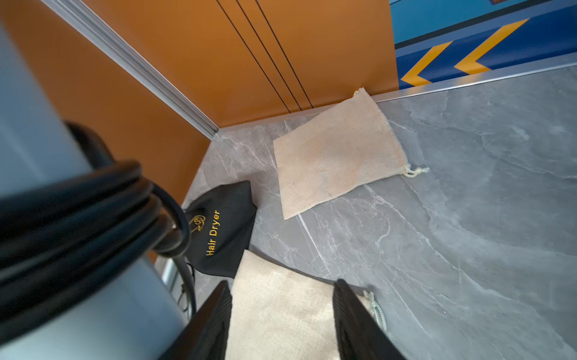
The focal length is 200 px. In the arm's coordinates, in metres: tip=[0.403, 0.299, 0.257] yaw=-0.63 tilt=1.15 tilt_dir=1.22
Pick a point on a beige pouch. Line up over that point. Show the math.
Beige pouch: at (341, 151)
Spot straight below the gripper: (283, 290)
Error right in the picture ≈ -0.006 m (measured parallel to the ground, though from here the point appears right of the landing spot)
Error up in the picture ≈ 0.257 m
Picture right, in the arm's axes = (cos(yaw), sin(yaw)) = (cos(-0.63), sin(-0.63)) = (0.808, -0.589)
Picture up, in the arm's axes = (-sin(yaw), cos(yaw)) = (0.589, 0.808)
Move = error right × picture right + error up × picture up = -0.006 × (0.808, -0.589) + 0.257 × (0.589, 0.808) = (0.147, 0.211) m
Target = tip + move = (0.403, 0.299) + (0.147, 0.211) = (0.550, 0.510) m
Length of the move = √(0.147² + 0.211²) = 0.257 m
Lined up before moving (within 0.02 m)? 0.257 ≥ 0.02, so no
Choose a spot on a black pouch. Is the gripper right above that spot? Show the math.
Black pouch: at (221, 214)
Spot straight below the gripper: (283, 290)
Error right in the picture ≈ -0.242 m
Error up in the picture ≈ 0.157 m
Picture right, in the arm's axes = (cos(yaw), sin(yaw)) = (cos(-0.63), sin(-0.63)) = (0.808, -0.589)
Picture up, in the arm's axes = (-sin(yaw), cos(yaw)) = (0.589, 0.808)
Move = error right × picture right + error up × picture up = -0.242 × (0.808, -0.589) + 0.157 × (0.589, 0.808) = (-0.103, 0.269) m
Target = tip + move = (0.403, 0.299) + (-0.103, 0.269) = (0.300, 0.568) m
Length of the move = √((-0.103)² + 0.269²) = 0.288 m
Lined up (within 0.02 m)? 0.288 ≥ 0.02, so no
